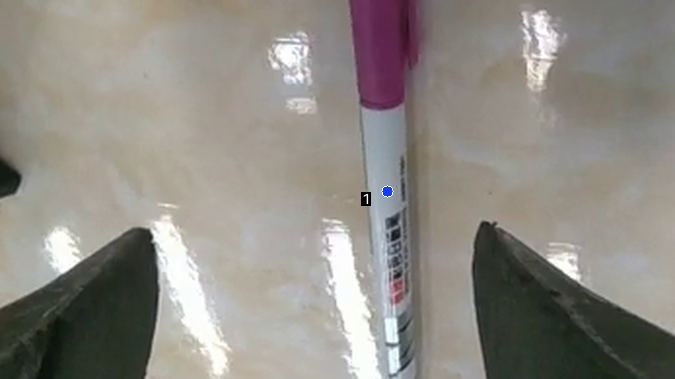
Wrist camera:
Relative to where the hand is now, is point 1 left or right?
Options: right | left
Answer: right
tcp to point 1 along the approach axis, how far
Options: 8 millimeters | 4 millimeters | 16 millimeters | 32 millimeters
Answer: 32 millimeters
